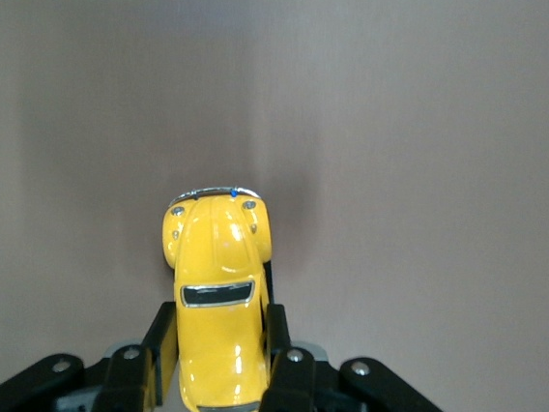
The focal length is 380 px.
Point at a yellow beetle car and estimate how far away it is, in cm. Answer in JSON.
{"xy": [216, 235], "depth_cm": 14.9}
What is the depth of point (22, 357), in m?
0.18
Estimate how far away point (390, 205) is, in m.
0.18
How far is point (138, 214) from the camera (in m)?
0.18
